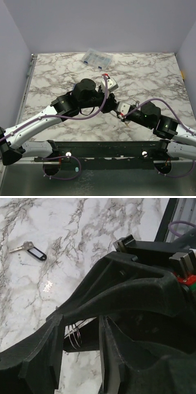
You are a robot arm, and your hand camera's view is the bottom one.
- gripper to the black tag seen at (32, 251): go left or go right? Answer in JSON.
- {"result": "left"}
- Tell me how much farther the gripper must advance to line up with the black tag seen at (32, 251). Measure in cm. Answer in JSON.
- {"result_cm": 28.6}
